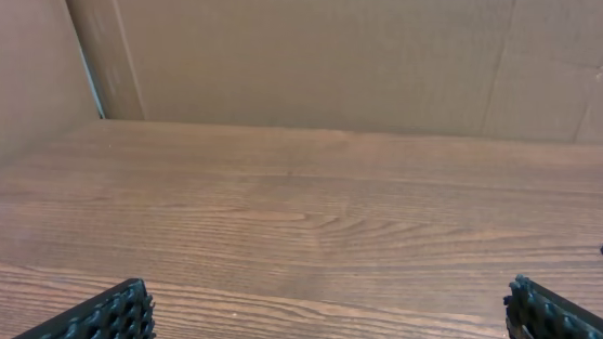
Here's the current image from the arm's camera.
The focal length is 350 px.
Tell me if point x=140, y=274 is nearer to the camera than 20 in. Return a boolean. -> true
For this image, is the camera closer to point x=414, y=318 or not, when compared with point x=103, y=64? Return a boolean. -> true
Point x=121, y=240 is how far from the camera? (in inches) Just the number. -> 15.2
How far back from the lens is point x=427, y=232? (in inches) Just the number. -> 14.7
Point x=423, y=89 — depth? (in inches) Just the number. -> 22.5
